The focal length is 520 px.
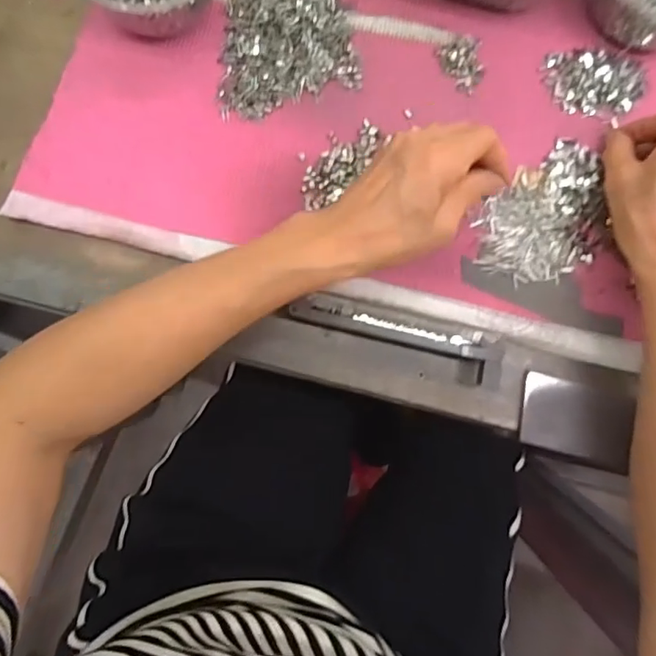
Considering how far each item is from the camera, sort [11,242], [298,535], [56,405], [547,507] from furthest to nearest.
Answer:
[547,507] → [298,535] → [11,242] → [56,405]

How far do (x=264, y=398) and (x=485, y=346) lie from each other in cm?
28.7

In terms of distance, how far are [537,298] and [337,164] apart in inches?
7.02

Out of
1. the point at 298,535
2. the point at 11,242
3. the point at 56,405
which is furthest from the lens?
the point at 298,535

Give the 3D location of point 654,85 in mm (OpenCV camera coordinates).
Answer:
(268, -201, 413)

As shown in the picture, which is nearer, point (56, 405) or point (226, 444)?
point (56, 405)

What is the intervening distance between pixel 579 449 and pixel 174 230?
1.073 feet

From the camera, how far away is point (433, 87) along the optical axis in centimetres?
39.9

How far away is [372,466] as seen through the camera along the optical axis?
575 mm

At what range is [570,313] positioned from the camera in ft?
1.28

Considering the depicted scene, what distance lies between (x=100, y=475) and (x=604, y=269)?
830 mm

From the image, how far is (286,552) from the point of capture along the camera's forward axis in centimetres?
55.1

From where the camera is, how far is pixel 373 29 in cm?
40.3

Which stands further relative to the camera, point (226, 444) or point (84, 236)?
point (226, 444)

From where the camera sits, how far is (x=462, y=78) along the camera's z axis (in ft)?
1.31

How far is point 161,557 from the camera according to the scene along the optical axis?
0.53 meters

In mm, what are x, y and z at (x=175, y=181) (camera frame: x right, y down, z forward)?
(-115, -112, 378)

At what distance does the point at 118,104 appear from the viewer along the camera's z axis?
1.236ft

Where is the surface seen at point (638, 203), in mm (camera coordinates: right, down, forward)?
(204, -84, 343)

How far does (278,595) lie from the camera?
1.484ft

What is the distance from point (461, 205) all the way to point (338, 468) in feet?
1.14

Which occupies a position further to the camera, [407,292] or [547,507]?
[547,507]

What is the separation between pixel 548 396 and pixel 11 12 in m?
0.52
